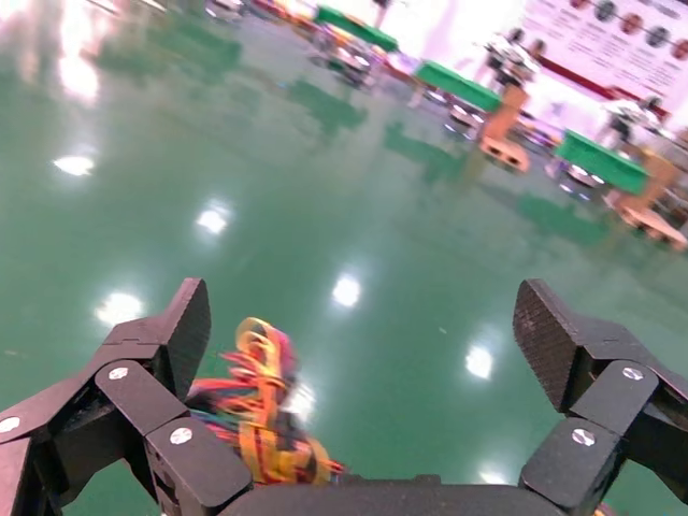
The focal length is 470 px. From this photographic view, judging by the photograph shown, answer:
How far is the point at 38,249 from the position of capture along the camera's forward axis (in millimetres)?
1564

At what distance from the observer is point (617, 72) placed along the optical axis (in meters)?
5.46

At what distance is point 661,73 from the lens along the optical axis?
5428 millimetres

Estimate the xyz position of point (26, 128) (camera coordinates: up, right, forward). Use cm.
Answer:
(57.8, -141.7, 203.9)

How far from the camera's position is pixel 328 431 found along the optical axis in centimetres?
150.1

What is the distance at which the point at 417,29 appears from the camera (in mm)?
5197

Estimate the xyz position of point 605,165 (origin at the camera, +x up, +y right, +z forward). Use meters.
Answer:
(0.945, 2.657, 4.822)

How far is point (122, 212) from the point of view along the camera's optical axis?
188.6cm

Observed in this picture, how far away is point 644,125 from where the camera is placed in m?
5.00

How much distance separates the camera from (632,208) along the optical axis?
15.996 feet

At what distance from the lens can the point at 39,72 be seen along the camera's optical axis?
2.44 m

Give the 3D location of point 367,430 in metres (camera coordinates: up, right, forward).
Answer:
(-0.578, 0.076, 1.564)

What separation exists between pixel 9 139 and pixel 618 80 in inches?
236.96
